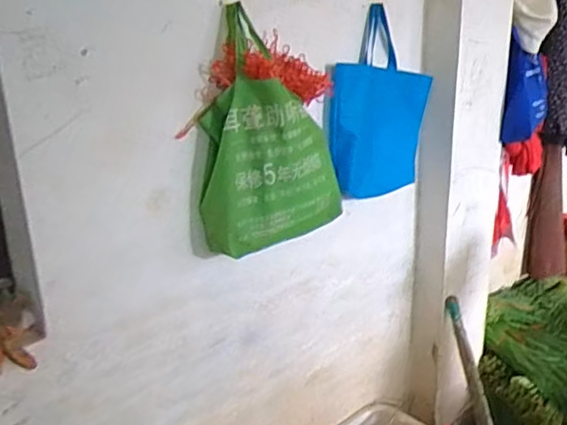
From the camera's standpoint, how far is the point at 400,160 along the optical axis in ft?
4.62

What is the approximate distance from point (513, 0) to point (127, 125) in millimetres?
1112

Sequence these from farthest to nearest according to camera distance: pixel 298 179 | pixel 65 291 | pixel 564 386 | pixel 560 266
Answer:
pixel 560 266 → pixel 564 386 → pixel 298 179 → pixel 65 291

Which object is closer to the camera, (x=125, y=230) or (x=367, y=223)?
(x=125, y=230)

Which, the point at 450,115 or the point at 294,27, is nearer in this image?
the point at 294,27

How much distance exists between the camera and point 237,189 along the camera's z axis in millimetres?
1070

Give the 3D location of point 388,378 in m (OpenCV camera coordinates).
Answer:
(0.310, 0.489, 1.696)

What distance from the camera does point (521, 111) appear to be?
1.59 metres

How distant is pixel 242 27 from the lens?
101.6 cm

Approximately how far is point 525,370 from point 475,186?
0.64 meters

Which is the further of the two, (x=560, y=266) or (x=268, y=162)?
(x=560, y=266)

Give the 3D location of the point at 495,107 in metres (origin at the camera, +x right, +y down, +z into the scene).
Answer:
(0.604, -0.301, 1.576)

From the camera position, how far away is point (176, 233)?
1.08 metres

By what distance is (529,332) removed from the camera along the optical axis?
6.305ft

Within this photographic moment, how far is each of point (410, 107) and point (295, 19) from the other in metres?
0.40

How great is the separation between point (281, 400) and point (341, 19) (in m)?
0.88

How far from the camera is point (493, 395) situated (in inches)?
71.58

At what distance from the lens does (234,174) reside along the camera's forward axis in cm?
106.3

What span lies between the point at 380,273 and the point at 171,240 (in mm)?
657

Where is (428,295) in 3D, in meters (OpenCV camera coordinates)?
(0.419, 0.241, 1.636)

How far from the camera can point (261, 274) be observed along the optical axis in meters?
1.26

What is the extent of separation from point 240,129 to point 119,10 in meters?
0.27

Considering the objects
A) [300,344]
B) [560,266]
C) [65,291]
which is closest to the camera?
[65,291]
